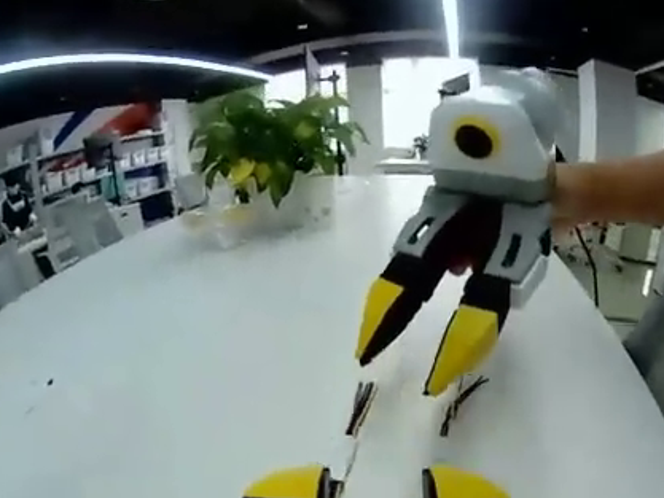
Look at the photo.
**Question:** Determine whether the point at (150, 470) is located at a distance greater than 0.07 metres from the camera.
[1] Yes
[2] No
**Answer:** [1]

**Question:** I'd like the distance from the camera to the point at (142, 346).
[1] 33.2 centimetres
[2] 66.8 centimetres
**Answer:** [1]

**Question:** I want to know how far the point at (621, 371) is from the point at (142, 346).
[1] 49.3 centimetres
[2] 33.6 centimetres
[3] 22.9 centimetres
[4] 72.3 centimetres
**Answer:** [1]

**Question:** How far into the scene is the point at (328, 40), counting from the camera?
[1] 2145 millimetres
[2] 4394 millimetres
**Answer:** [2]

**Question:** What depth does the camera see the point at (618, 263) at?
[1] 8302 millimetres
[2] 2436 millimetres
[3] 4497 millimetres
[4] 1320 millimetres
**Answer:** [2]

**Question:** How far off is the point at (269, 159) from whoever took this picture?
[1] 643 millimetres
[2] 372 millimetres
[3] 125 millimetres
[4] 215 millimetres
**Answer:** [1]

